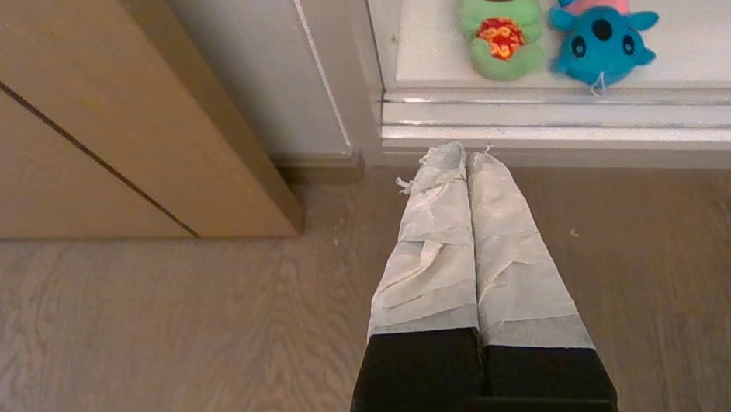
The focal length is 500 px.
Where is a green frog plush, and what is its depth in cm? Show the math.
Position in the image: (500, 6)
Edges: (460, 25), (542, 25)
Span in pixels = 542 − 460 = 82 px
True span ≈ 12.6 cm
Depth = focal length × true span / span in pixels = 500 × 12.6 / 82 = 76.8 cm
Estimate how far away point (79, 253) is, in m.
0.792
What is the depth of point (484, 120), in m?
0.777
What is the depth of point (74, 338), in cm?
73.9
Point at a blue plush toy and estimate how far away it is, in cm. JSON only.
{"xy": [601, 54], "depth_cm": 70.7}
